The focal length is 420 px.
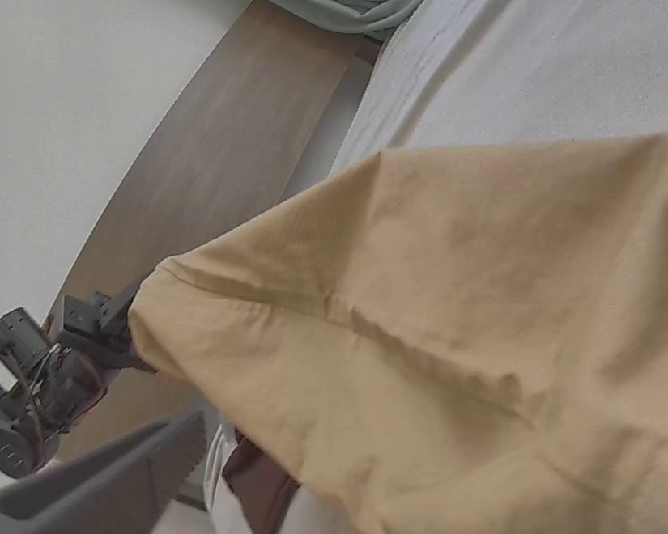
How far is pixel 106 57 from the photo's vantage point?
1096 millimetres

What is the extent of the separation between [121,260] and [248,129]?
487 millimetres

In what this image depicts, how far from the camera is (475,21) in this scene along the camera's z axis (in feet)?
1.54

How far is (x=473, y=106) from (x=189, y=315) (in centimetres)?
33.5

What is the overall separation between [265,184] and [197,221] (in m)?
0.20

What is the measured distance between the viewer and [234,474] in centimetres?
55.1

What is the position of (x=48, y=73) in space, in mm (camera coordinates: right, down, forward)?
(-861, -532, 1041)

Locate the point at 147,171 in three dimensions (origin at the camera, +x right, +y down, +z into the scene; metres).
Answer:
(-0.491, -0.235, 1.043)

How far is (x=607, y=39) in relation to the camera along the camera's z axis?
22.0 centimetres

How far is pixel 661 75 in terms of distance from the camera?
166 mm

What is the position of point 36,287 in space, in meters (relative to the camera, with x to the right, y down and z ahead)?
(-0.733, 0.070, 0.941)

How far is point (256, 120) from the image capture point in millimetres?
1148

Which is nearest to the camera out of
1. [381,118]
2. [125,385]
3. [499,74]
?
[499,74]

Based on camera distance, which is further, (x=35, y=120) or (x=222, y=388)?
(x=35, y=120)

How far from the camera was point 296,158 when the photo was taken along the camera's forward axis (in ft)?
3.79

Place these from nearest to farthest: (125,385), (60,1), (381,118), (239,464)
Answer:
(239,464) < (381,118) < (125,385) < (60,1)

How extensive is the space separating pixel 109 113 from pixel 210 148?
12.65 inches

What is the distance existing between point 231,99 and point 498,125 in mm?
990

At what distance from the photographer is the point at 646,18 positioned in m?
0.19

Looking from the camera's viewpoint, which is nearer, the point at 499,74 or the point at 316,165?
the point at 499,74

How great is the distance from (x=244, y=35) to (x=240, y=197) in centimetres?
54.3

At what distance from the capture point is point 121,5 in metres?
1.13

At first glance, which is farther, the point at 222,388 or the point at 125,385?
the point at 125,385
